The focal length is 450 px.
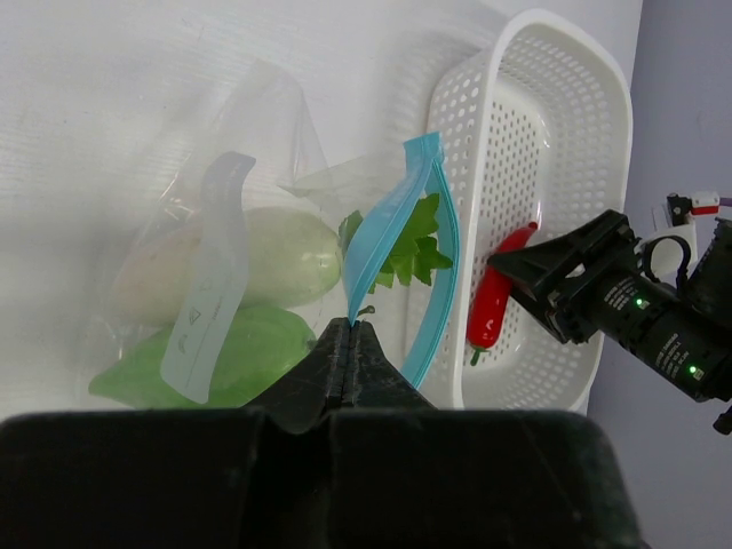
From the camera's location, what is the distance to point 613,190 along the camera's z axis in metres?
0.460

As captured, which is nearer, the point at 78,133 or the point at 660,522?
the point at 78,133

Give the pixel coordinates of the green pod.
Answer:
(236, 351)

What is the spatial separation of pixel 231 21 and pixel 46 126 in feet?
0.415

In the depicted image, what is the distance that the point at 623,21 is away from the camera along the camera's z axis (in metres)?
0.579

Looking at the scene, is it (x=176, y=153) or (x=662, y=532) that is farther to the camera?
(x=662, y=532)

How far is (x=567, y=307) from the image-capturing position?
37.7 cm

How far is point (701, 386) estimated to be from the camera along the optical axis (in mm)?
302

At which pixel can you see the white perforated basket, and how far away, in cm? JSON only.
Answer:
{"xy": [571, 138], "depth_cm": 48.4}

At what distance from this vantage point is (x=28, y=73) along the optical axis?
0.733 ft

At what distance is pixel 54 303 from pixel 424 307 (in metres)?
0.254

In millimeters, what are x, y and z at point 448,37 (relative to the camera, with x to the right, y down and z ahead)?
(71, -217, 395)

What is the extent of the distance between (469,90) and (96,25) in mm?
241

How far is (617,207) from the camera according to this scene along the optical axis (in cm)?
45.8

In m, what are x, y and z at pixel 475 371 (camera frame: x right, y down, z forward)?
(0.113, 0.096, 0.476)

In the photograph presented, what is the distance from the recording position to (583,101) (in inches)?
17.77

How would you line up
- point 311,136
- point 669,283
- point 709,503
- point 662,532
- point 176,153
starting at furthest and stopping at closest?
point 662,532 → point 709,503 → point 669,283 → point 311,136 → point 176,153

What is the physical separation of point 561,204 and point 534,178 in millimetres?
41

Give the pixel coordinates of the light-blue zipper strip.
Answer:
[383, 246]

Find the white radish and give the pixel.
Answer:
(263,253)

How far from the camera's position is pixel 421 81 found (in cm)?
38.2
